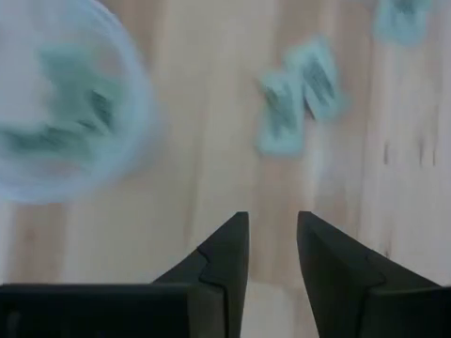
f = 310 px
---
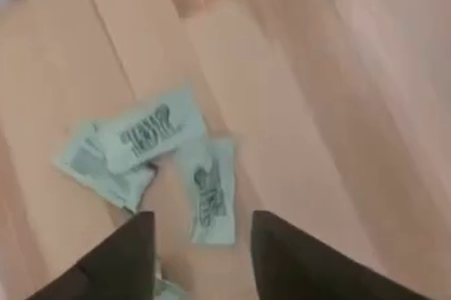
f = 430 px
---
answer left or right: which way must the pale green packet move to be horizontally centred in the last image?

right

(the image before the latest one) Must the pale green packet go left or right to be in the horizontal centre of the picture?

left

